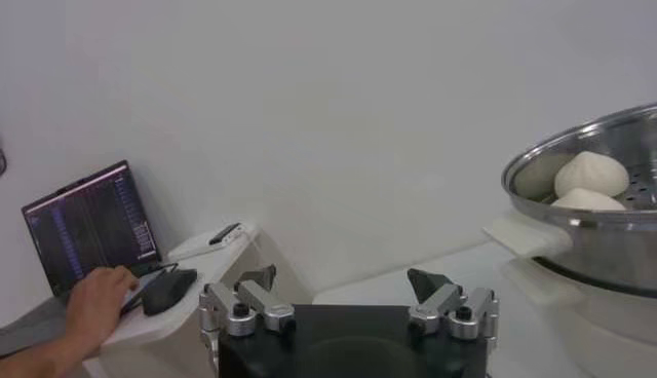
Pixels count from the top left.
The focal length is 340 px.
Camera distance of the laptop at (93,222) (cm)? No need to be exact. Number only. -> 81
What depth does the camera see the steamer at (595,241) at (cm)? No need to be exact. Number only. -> 27
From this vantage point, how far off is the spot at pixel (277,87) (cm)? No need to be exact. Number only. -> 68
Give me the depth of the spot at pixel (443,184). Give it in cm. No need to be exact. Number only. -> 68
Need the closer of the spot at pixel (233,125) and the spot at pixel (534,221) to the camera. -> spot at pixel (534,221)
